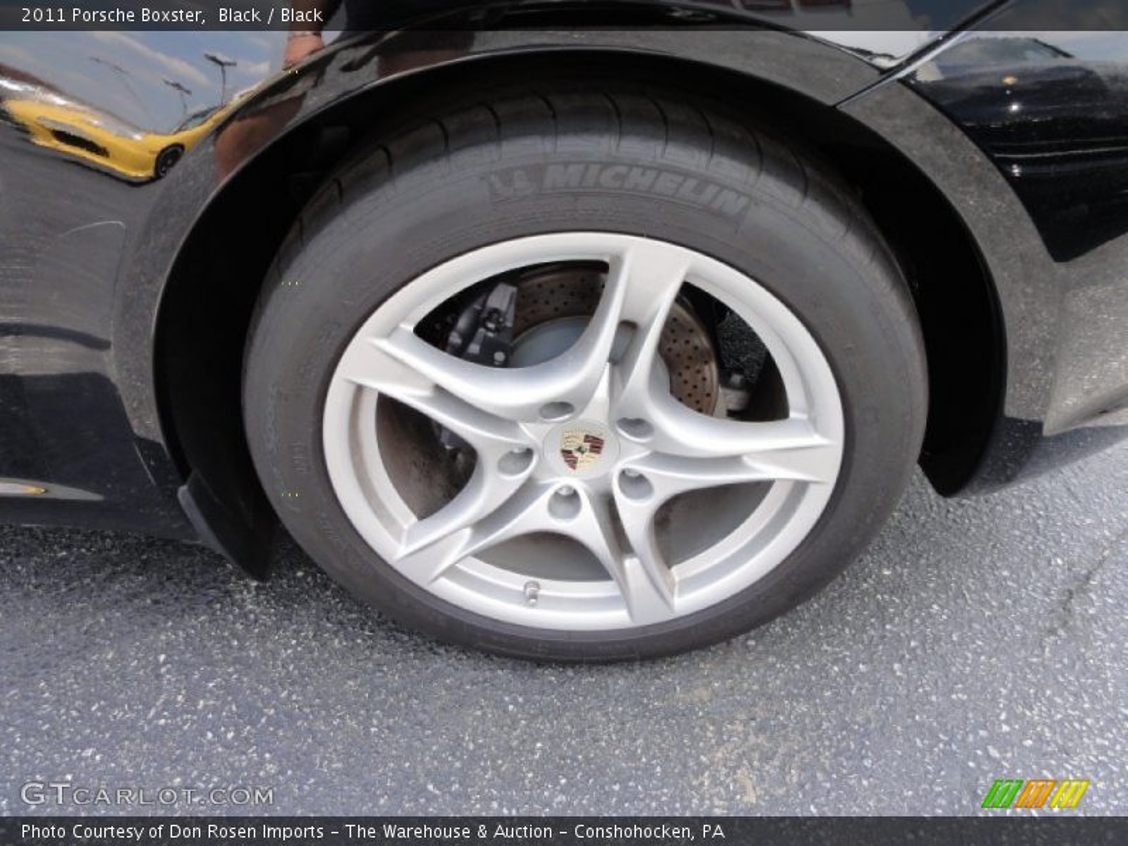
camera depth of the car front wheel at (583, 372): 116 cm
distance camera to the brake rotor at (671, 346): 129 cm
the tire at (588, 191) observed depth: 106 cm
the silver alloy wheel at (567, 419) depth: 119 cm
